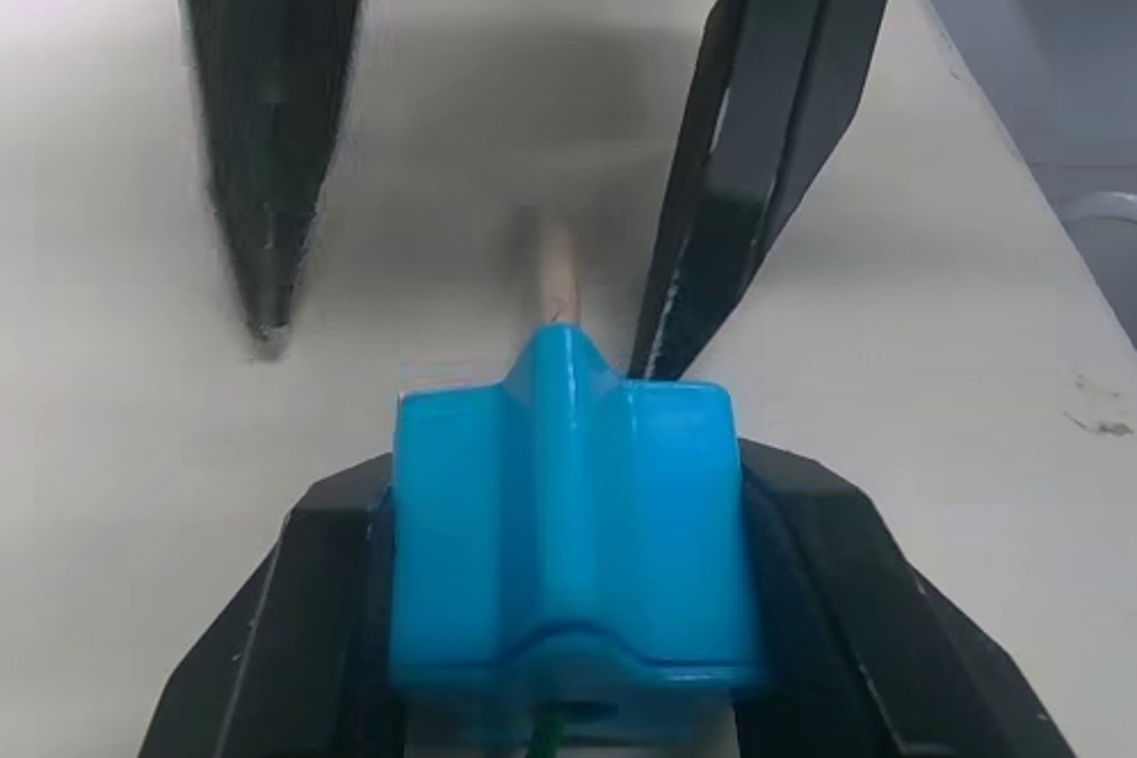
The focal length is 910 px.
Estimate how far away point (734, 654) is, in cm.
7.1
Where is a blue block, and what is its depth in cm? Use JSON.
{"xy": [571, 553], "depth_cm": 6.9}
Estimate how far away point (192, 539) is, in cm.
10.0
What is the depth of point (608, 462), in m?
0.076
